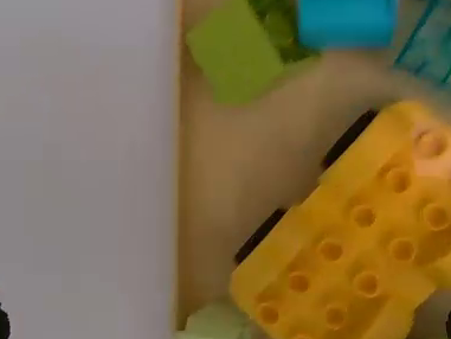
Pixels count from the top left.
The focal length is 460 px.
Does the yellow car need to be pushed right or left to be horizontally centred in the photo?
Options: left | right
Answer:
left
Does 4 centimetres of forward motion undershoot the yellow car, in terms of where the gripper's fingertips end up?
Options: Yes | No
Answer:
Yes
